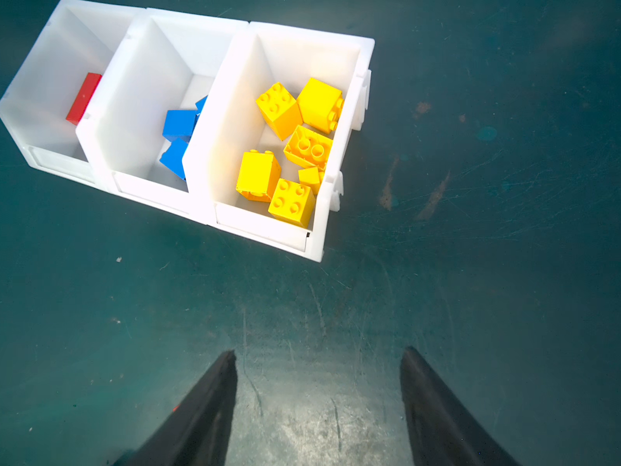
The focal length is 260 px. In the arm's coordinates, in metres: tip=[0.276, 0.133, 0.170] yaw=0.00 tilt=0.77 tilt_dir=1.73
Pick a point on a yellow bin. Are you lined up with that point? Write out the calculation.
Yellow bin: pixel (312, 34)
Spot straight below the gripper: (335, 334)
Gap right in the image: about -0.013 m
Gap up in the image: about 0.251 m
Image right, in the arm's axes = (cos(yaw), sin(yaw)) = (cos(0.00), sin(0.00)) = (1.000, 0.000)
Image up, in the arm's axes = (-sin(yaw), cos(yaw)) = (0.000, 1.000)
Move = gap right * image right + gap up * image up = -0.013 * (1.000, 0.000) + 0.251 * (0.000, 1.000) = (-0.013, 0.251) m
Goal = tip + move = (0.276, 0.133) + (-0.013, 0.251) = (0.263, 0.384) m
Distance to move = sqrt((-0.013)^2 + 0.251^2) = 0.251 m
Lined up (within 0.02 m)? 0.251 >= 0.02, so no
